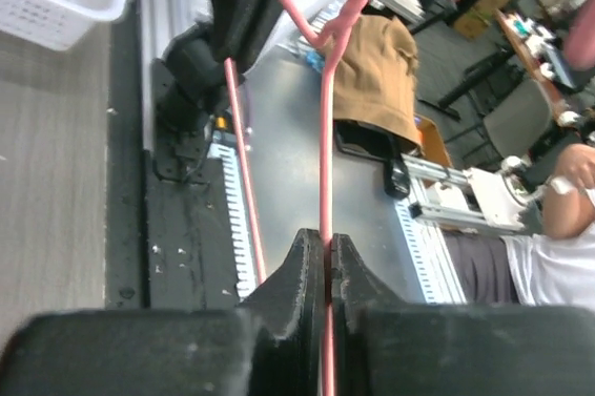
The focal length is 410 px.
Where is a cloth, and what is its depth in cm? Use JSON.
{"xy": [373, 84], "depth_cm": 80.0}
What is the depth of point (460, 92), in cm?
336.2
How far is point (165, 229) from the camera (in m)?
0.48
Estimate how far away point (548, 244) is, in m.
1.10
